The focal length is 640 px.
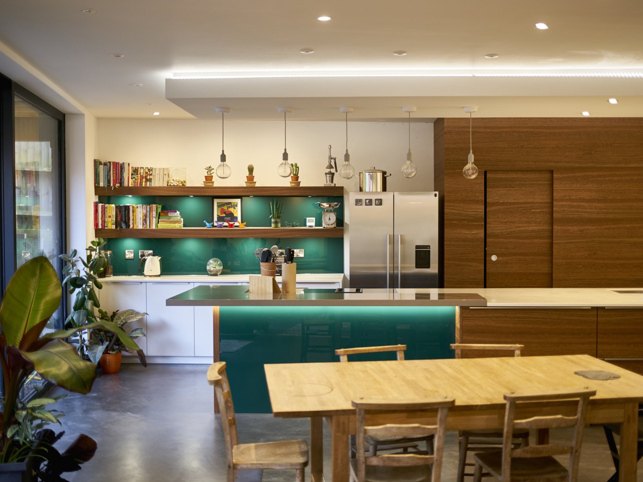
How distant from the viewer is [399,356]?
12.0 ft

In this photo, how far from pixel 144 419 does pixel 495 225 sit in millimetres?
4057

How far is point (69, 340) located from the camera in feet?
22.0

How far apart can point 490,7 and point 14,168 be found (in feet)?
12.9

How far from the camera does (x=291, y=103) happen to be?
578 centimetres

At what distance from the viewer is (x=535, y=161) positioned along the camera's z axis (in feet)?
22.4

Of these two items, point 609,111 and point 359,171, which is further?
point 359,171

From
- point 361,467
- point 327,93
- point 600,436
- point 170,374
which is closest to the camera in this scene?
point 361,467

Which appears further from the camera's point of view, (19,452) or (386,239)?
(386,239)

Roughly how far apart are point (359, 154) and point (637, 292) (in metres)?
3.56

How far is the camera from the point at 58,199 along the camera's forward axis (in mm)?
6968

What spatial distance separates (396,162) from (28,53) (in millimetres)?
4306

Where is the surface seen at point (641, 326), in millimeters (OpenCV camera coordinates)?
(2486, 664, 4929)

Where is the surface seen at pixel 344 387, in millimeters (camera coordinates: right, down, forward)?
(102, 660, 2877)

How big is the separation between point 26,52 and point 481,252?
470cm

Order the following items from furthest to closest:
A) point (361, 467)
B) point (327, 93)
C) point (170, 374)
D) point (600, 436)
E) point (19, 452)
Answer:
point (170, 374) > point (327, 93) > point (600, 436) > point (19, 452) > point (361, 467)

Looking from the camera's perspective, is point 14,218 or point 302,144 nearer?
point 14,218

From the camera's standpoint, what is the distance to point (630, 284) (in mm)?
6844

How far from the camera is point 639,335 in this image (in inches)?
194

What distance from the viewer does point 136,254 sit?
7.92 m

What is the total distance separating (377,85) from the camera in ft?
18.0

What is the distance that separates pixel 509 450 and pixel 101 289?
5228 millimetres

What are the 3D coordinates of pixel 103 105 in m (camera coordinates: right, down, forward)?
(-2.34, -1.47, 6.96)
